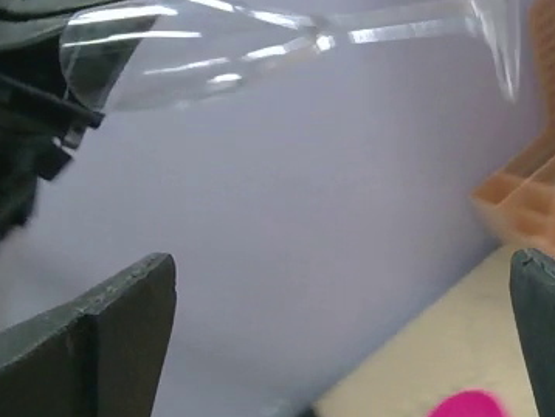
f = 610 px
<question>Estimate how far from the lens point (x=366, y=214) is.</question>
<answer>36.3 inches</answer>
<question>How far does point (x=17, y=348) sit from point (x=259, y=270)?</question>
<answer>32.3 inches</answer>
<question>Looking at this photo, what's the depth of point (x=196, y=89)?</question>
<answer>12.5 inches</answer>
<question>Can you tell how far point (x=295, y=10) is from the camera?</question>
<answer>32.6 inches</answer>
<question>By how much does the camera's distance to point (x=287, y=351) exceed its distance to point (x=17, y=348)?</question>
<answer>33.7 inches</answer>
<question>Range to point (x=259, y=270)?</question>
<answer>35.7 inches</answer>
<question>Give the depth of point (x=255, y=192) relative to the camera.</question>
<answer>34.6 inches</answer>
